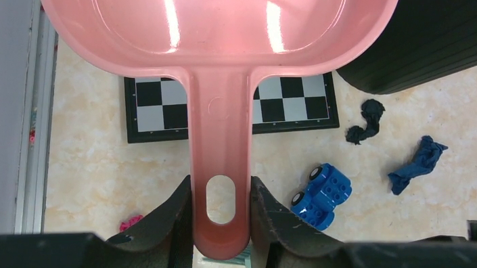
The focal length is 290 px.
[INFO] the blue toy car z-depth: 0.41 meters
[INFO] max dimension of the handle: 0.08 meters
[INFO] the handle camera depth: 0.12 meters
